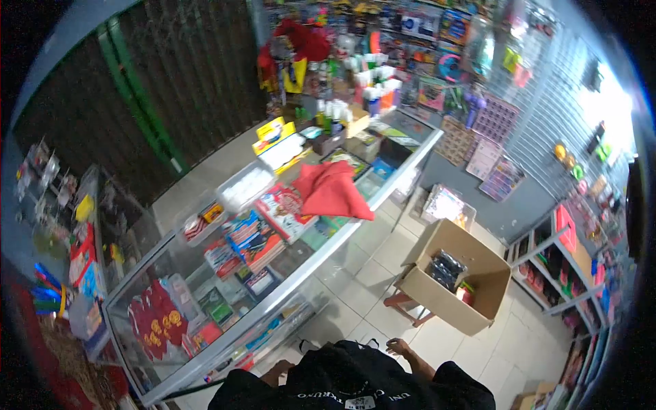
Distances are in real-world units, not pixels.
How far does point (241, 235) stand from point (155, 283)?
15.79 inches

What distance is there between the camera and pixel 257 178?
59.1 cm

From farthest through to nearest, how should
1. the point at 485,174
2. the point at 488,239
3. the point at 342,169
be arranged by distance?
the point at 488,239 → the point at 485,174 → the point at 342,169

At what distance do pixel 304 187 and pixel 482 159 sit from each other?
1402 millimetres

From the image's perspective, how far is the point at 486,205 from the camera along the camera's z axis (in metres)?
1.40

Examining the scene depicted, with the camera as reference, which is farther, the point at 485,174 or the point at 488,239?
the point at 488,239

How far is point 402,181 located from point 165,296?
1979 mm

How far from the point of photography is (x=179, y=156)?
199.8cm

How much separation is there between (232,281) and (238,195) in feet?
1.39

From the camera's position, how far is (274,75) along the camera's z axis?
6.097 ft

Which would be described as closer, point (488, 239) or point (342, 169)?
point (342, 169)

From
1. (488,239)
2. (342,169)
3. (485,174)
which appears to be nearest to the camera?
(342,169)

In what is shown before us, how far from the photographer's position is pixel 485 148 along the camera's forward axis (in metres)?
1.13

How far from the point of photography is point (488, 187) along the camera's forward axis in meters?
1.29

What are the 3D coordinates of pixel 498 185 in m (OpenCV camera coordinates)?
(1.413, -0.182, 1.234)

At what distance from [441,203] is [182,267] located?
7.523 ft

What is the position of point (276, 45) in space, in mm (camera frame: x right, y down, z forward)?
(-443, -1599, 1565)

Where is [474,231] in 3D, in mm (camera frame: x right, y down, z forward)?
(1335, 198, 1479)

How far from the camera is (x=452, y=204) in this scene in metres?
1.59

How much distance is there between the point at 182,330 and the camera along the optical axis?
1.613 feet

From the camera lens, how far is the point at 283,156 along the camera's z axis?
2.055ft

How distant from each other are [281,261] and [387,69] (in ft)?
3.06
